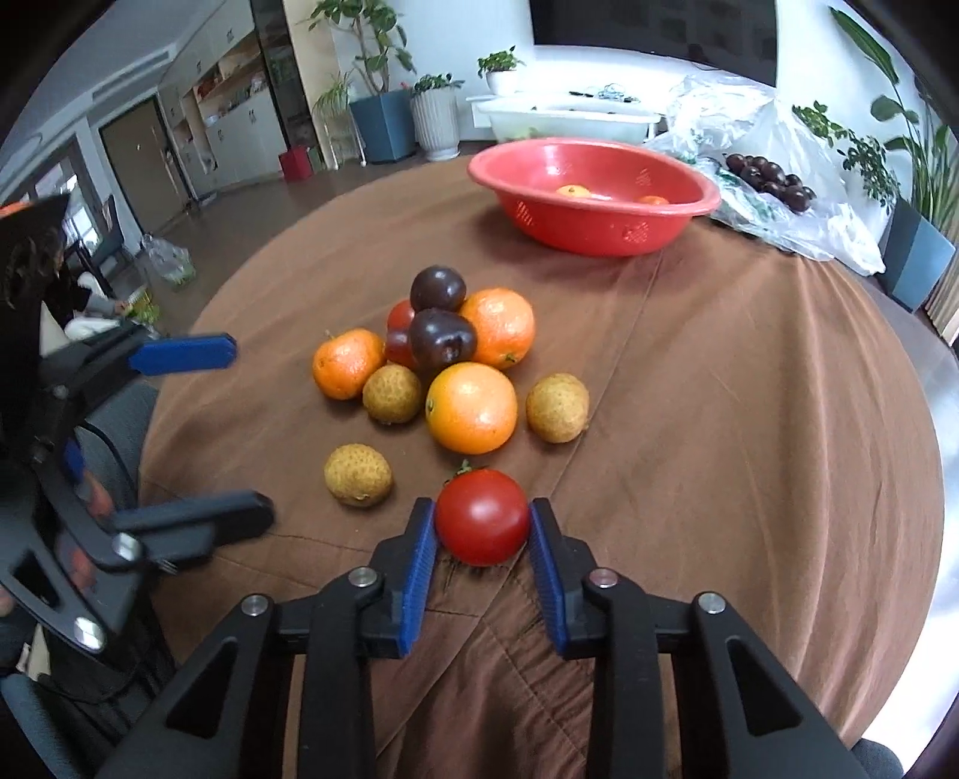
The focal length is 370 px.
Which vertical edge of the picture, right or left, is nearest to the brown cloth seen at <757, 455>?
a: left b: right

b

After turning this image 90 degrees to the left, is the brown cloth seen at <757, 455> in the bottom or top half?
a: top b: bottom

a

